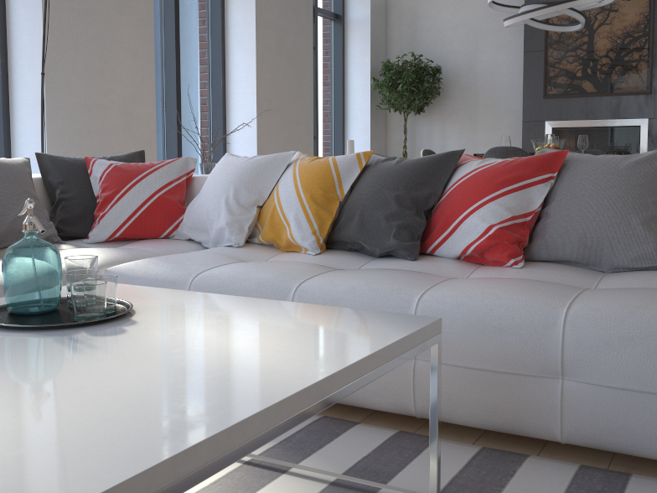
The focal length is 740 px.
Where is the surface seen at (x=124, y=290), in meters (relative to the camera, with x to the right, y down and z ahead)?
(-0.55, 0.12, 2.03)

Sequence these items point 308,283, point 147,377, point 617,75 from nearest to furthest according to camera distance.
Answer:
point 147,377
point 308,283
point 617,75

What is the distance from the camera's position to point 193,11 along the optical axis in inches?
257

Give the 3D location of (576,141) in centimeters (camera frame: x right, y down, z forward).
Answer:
(257, -109, 765)

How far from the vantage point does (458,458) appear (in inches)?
77.9

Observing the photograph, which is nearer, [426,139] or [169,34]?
[169,34]

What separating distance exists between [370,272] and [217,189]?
108 cm

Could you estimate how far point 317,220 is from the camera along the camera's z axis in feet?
9.59

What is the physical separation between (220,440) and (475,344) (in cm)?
117

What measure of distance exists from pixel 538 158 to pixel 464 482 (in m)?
1.28

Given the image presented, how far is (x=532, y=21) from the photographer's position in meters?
6.06

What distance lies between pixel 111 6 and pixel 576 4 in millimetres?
3370

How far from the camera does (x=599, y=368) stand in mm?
1863

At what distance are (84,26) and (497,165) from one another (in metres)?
3.35

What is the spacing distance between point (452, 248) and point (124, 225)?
5.03ft

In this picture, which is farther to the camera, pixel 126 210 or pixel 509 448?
pixel 126 210

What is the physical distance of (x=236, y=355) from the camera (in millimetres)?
1349

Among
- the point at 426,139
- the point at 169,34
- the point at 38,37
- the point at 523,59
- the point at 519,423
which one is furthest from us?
the point at 426,139

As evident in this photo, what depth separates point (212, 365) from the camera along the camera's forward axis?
4.23 feet

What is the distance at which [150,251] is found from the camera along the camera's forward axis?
10.1 feet

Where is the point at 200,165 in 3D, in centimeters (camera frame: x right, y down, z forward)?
(-71, -45, 414)

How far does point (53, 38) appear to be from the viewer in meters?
4.69

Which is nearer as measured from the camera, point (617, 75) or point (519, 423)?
point (519, 423)
